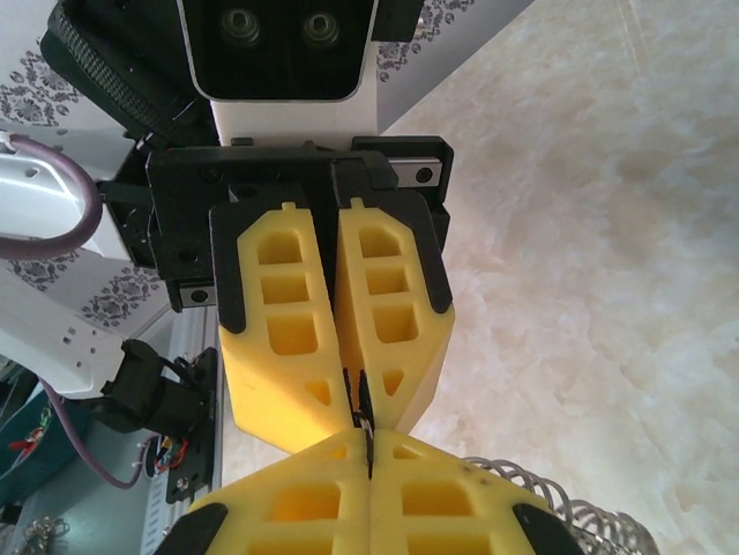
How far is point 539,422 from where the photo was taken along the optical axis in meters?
0.31

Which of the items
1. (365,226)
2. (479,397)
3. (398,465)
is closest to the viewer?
(398,465)

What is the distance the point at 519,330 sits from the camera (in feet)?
1.17

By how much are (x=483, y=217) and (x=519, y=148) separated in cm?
8.8

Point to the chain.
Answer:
[560,491]

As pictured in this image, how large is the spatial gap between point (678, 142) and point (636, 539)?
290 mm

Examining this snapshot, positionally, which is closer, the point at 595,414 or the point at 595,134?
the point at 595,414

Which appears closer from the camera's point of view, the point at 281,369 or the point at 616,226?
the point at 281,369

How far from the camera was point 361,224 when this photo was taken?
0.12 metres

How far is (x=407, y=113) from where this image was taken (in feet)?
2.15

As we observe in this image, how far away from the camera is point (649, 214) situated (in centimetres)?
33.9

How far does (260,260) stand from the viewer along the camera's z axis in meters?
0.11

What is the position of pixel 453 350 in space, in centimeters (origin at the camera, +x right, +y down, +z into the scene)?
(7.1, 5.8, 38.6)

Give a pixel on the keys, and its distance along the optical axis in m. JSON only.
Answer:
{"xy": [368, 430], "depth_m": 0.088}

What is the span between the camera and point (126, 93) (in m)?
0.18

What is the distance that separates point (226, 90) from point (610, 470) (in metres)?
0.29

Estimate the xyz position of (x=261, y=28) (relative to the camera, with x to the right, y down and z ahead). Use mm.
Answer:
(-25, -58, 103)

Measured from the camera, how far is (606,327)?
315 mm

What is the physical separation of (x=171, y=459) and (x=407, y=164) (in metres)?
0.53
